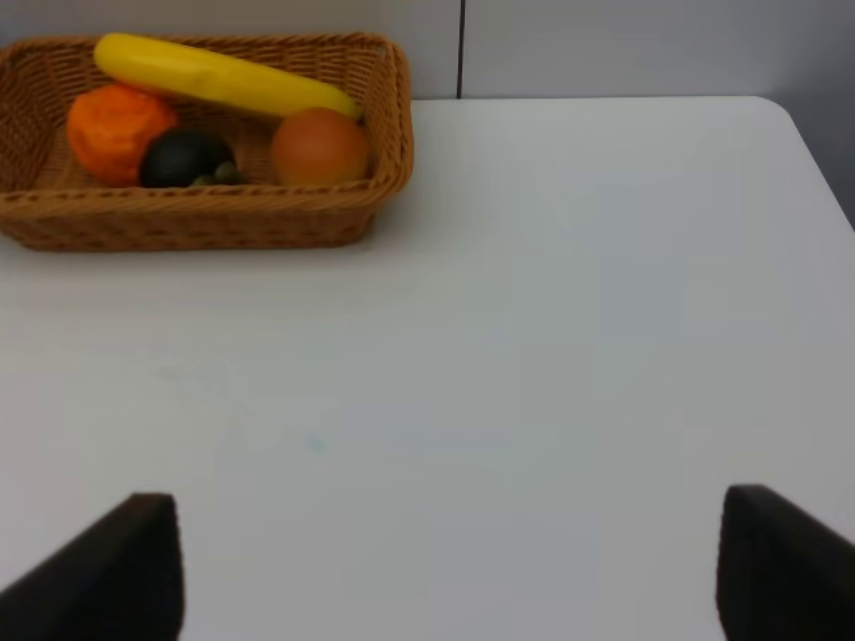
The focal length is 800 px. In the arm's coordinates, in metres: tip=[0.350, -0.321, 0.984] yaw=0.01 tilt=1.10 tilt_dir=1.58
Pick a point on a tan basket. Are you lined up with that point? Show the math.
Tan basket: pixel (201, 221)
Where the gripper would land if lowered straight down: below the image
Gap right in the image ≈ -0.142 m
Gap up in the image ≈ 0.319 m
Image right, in the arm's axes = (cos(yaw), sin(yaw)) = (cos(0.01), sin(0.01)) = (1.000, 0.010)
Image up, in the arm's axes = (-sin(yaw), cos(yaw)) = (-0.010, 1.000)
Move = gap right · image right + gap up · image up = -0.142 · (1.000, 0.010) + 0.319 · (-0.010, 1.000) = (-0.145, 0.318) m
Goal = tip + move = (0.350, -0.321) + (-0.145, 0.318) = (0.205, -0.003) m
Distance to move = √((-0.145)² + 0.318²) = 0.349 m
Lined up (within 0.02 m)? 0.349 ≥ 0.02, so no
